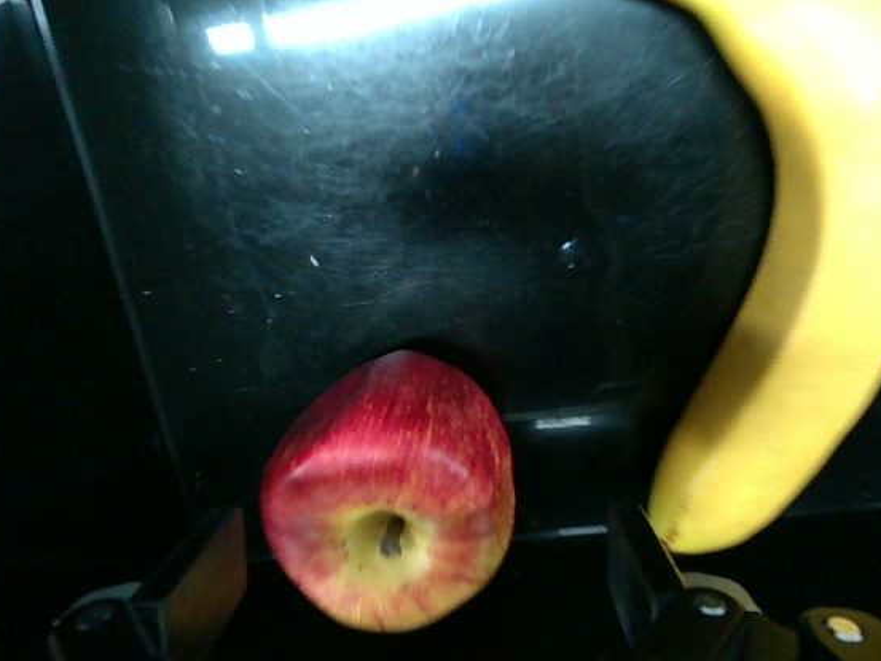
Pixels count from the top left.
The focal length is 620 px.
<question>Imagine arms parked at each side of the frame. Which arm, left or right, would need to stretch more to reach the banana?</question>
<answer>left</answer>
<question>If the photo were rotated 180 degrees, which side of the apple would the banana be on, left or right?</question>
<answer>left</answer>
<question>If a loop walks image rows from top to bottom, which of the apple or the banana does it hit last?</question>
<answer>the apple</answer>
